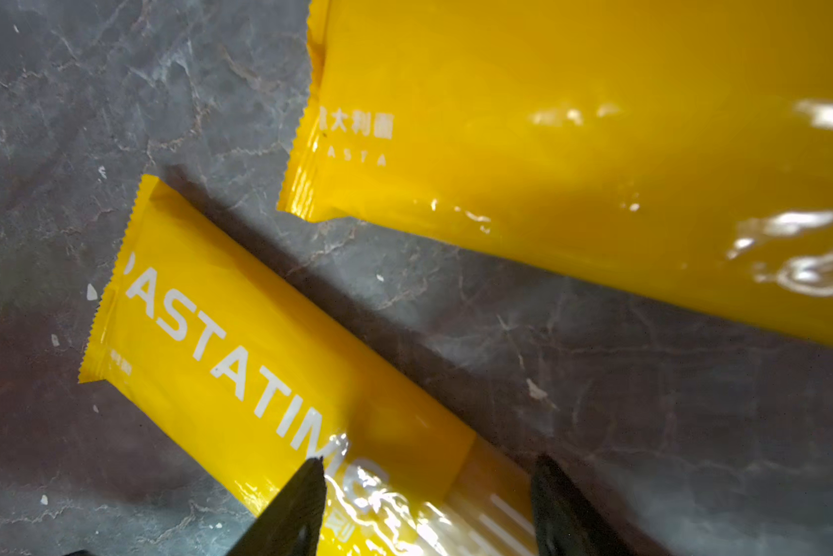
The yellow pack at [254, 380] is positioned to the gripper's left.
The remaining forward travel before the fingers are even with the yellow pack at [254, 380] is 2.5 centimeters.
